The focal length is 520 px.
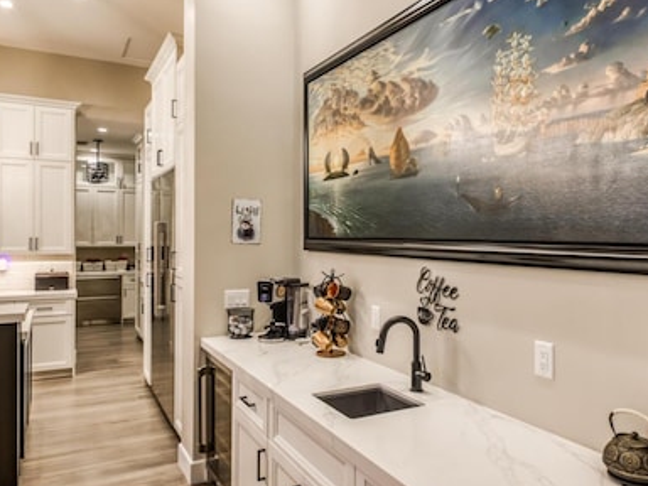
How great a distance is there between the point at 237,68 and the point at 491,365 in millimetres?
2326

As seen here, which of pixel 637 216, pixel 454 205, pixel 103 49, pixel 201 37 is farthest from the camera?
pixel 103 49

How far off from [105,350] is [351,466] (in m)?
6.12

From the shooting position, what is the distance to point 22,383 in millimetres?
3439

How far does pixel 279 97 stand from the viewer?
3299 millimetres

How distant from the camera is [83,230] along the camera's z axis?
9.03 meters

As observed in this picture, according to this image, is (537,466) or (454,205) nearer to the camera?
(537,466)

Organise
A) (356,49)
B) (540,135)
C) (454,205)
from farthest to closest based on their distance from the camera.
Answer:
(356,49), (454,205), (540,135)

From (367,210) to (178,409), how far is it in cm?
209

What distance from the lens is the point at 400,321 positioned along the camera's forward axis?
6.77ft

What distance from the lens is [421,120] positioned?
215cm

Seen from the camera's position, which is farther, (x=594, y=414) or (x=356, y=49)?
(x=356, y=49)

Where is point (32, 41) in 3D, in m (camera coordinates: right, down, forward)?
(-3.10, -2.16, 5.51)

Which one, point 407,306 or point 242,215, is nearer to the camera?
point 407,306

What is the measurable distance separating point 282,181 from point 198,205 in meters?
0.56

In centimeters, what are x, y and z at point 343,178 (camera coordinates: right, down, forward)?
(11, -35, 276)

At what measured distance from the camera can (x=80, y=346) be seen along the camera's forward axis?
7.13 metres

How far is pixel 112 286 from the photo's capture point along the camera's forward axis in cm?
871

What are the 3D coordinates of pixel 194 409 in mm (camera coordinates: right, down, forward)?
(-780, 1003, 3235)

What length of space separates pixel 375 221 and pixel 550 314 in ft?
3.41

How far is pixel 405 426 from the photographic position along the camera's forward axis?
1.70m

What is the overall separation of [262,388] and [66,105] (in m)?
4.73

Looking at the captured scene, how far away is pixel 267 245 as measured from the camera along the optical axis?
131 inches
